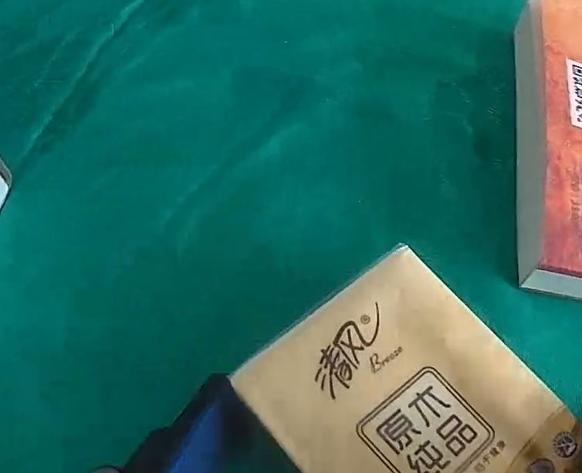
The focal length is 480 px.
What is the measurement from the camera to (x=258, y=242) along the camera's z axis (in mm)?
135

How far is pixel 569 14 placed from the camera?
144 mm

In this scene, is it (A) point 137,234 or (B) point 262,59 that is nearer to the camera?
(A) point 137,234

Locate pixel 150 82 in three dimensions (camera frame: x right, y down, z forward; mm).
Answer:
(-58, -59, 175)

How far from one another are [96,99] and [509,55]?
0.169m

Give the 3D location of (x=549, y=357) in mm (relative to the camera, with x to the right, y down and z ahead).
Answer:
(68, 33, 110)

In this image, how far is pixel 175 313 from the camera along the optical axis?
12.6 cm

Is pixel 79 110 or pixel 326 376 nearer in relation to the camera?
pixel 326 376

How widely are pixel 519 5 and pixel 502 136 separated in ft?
0.330

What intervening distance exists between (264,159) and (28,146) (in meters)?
0.097

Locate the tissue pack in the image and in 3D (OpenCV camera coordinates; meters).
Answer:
(416, 461), at (0.022, 0.043, 0.081)

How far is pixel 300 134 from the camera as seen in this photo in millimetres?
155

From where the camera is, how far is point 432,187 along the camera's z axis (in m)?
0.141

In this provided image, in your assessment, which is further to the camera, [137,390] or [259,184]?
[259,184]

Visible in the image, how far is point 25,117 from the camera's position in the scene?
17.2cm

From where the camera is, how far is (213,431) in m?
0.094

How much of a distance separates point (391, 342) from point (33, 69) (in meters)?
0.198

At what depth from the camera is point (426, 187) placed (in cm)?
14.1
